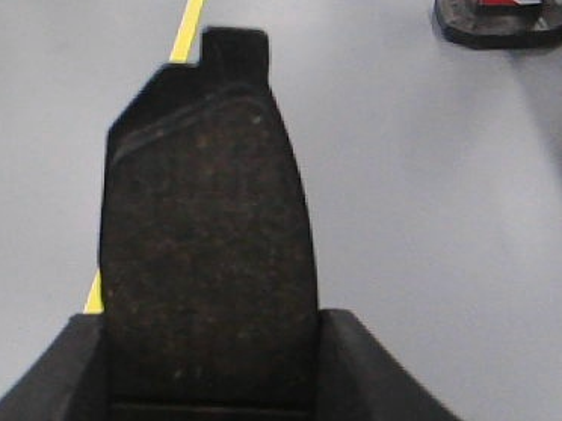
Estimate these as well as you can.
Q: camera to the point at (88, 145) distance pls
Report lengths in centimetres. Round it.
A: 199 centimetres, roughly.
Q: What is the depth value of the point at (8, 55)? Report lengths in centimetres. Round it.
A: It's 243 centimetres away.
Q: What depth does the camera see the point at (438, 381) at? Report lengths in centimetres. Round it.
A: That's 139 centimetres.
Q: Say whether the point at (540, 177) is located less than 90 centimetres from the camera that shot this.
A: No
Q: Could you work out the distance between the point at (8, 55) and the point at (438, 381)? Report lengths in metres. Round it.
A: I'd say 1.79 metres.
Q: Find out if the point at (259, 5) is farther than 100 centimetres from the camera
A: Yes
